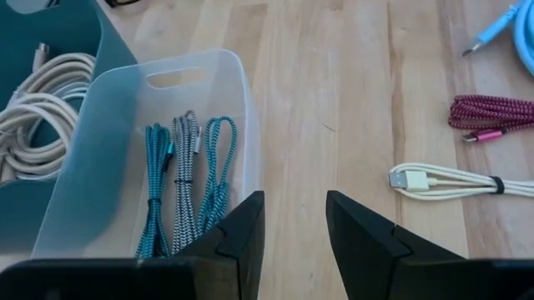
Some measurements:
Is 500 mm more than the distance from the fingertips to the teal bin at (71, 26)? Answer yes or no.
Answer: Yes.
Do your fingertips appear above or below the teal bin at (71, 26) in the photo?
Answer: Below.
